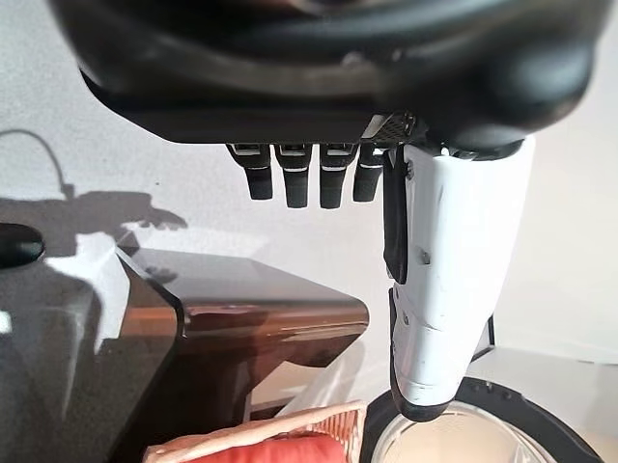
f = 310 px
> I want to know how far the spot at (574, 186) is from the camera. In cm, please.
127.7
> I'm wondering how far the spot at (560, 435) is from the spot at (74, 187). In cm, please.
80.0
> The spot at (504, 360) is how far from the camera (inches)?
52.8
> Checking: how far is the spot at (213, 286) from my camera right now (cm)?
33.2
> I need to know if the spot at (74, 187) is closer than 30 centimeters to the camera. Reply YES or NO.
NO
